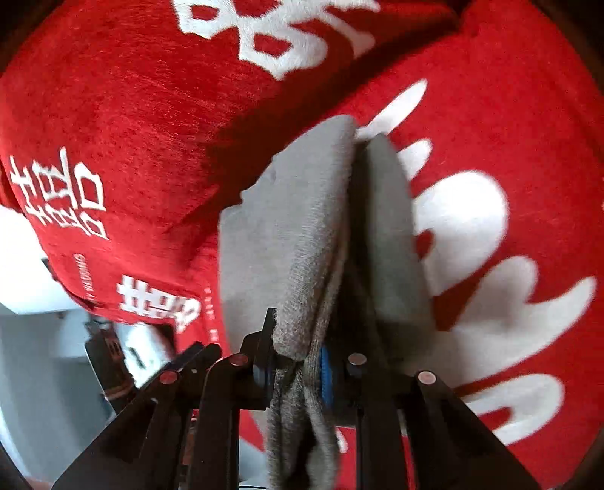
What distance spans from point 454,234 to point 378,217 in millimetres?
52

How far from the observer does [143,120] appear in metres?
0.189

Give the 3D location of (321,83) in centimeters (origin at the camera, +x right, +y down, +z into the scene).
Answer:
(2.2, -16.3, 17.8)

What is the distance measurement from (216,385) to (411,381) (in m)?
0.067

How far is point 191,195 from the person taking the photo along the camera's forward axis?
303 mm

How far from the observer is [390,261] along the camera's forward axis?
0.457 ft

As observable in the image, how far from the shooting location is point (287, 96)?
19.2 cm

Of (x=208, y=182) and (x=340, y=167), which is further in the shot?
(x=208, y=182)

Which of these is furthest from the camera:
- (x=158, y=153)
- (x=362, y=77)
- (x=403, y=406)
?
(x=158, y=153)

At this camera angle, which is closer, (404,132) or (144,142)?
(404,132)

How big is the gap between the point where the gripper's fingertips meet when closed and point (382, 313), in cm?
5.4

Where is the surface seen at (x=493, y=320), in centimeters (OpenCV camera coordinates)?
(11.0, 3.7, 9.4)

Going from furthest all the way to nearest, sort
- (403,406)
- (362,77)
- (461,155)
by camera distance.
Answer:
(362,77), (461,155), (403,406)

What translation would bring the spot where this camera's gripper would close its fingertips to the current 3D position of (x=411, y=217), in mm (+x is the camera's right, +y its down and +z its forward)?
(71, -61, 6)

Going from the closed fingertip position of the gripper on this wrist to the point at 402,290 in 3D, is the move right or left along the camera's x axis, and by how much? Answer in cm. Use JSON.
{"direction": "right", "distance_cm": 6.3}

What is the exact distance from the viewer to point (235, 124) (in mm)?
217

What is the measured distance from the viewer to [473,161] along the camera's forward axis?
4.03 inches

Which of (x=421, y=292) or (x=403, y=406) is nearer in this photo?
(x=403, y=406)

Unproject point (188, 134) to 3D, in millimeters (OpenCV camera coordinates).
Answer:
(-124, -136, 218)

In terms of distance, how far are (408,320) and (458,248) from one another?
0.054m

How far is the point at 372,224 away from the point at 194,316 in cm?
70.3

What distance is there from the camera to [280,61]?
0.152m

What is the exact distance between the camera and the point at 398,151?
0.470 feet

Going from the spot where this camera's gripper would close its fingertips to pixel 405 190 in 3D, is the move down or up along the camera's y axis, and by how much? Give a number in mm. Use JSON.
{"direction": "up", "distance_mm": 80}

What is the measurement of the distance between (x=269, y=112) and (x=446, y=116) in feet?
0.561

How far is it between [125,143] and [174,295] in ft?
1.880

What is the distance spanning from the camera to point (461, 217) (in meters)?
0.112
